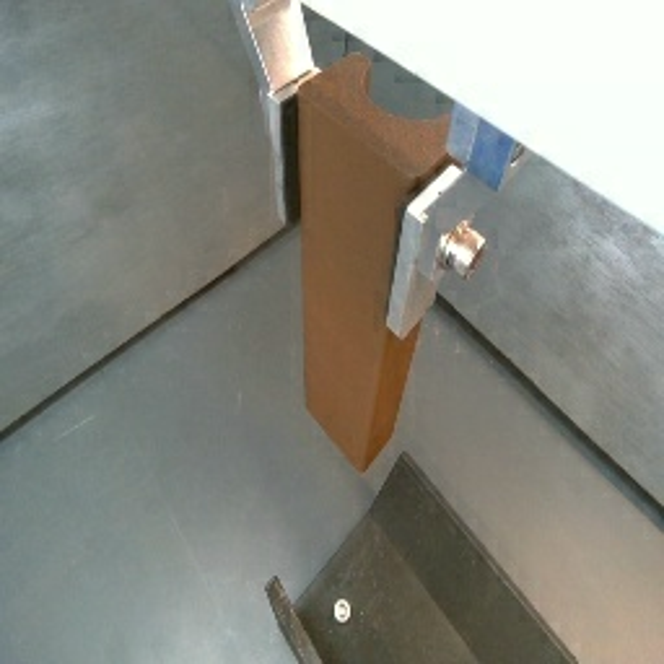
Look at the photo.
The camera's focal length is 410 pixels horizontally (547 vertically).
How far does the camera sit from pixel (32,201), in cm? The camera is 29.7 cm from pixel (32,201).
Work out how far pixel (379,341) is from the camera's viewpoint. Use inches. That's 6.3 in.
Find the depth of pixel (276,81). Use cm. I'd say 12.6 cm.
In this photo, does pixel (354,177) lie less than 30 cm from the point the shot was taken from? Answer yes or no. yes
